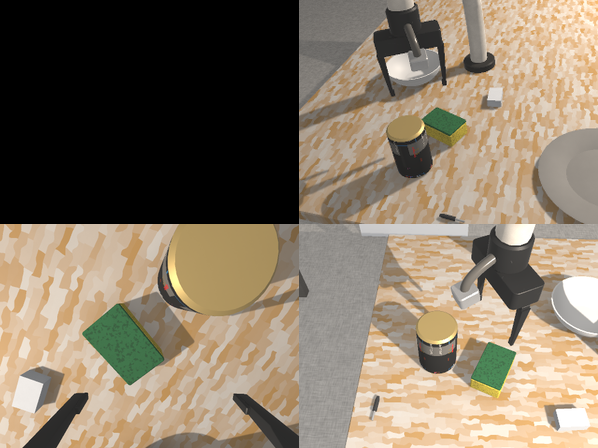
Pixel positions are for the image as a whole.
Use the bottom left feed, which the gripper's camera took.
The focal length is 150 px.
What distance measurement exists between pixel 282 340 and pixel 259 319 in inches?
2.01

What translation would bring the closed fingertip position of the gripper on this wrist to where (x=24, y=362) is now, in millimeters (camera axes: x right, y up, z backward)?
(-193, 2, -121)

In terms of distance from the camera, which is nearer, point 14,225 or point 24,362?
point 14,225

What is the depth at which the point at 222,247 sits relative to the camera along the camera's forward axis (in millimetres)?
96

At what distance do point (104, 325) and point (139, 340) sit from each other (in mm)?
45

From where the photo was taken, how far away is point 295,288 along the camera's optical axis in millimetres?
209

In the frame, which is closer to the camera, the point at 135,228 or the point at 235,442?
the point at 135,228

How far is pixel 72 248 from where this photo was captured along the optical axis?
0.194m

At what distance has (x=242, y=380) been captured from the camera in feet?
0.783

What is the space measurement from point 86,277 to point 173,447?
0.305m

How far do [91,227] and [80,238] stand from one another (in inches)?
0.74

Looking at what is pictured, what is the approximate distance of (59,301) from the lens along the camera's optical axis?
0.208 meters

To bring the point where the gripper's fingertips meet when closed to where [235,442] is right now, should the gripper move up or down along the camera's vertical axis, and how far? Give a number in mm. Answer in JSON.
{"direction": "down", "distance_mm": 143}

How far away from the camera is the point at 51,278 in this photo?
202 millimetres

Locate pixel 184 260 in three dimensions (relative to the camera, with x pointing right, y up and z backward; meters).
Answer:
(0.022, 0.048, -0.097)

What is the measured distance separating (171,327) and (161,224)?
13.0cm

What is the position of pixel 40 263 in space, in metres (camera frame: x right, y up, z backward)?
(-0.140, 0.094, -0.197)

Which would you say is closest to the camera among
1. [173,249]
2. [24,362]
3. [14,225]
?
[173,249]

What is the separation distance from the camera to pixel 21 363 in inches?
8.94

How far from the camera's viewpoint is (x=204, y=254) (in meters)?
0.097

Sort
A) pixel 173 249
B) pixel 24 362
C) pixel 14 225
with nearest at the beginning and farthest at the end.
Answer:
pixel 173 249
pixel 14 225
pixel 24 362

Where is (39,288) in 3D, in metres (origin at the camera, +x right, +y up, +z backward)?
(-0.148, 0.063, -0.204)

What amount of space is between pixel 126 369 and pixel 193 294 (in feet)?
0.415

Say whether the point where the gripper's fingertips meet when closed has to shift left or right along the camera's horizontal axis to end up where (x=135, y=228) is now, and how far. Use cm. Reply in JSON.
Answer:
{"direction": "left", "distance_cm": 2.5}

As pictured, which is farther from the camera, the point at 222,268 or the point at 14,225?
the point at 14,225

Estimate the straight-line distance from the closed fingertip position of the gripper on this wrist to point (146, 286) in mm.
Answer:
148

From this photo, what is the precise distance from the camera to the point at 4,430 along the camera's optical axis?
0.253 meters
